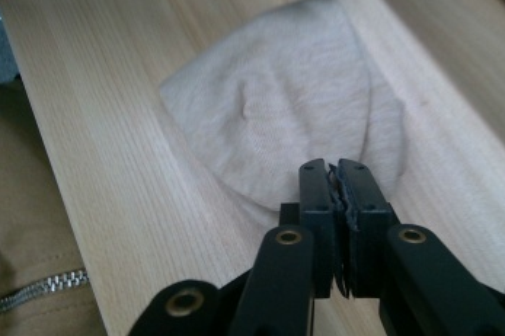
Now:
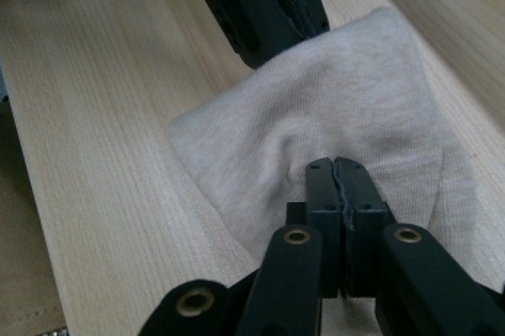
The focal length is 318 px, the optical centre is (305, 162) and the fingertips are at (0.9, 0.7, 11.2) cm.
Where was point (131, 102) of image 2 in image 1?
[126, 66]
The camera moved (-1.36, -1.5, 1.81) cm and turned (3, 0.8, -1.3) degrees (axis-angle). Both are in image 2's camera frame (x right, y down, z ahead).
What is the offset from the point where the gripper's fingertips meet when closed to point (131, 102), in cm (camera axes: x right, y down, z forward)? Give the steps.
Same point in image 1: (126, 66)
Lens distortion: small
Corrected for the turn = (126, 66) rotated by (-3, -0.8, 1.3) degrees = (125, 79)
Shift in y = 79 - 102 = -23 px
Pixels from centre = 79 - 162 = -83 px
Depth = (focal length · move down - pixels from centre · move ahead) / shift = (318 · (-1.5) - (-83) · 1.81) / (-23) = (-477 - (-150.23)) / (-23) = -326.77 / (-23) = 14.2 cm
Right of the camera = (x - centre x) · depth / focal length = (131 - 305) · 14.2 / 318 = -7.8 cm
Down from the camera = (y - centre y) · depth / focal length = (102 - 162) · 14.2 / 318 = -2.7 cm
From the fingertips = (right, down, depth) - fingertips = (-7.8, -2.7, 14.2) - (0.9, 0.7, 11.2) = (-8.7, -3.4, 3.0) cm
Between the fingers? no
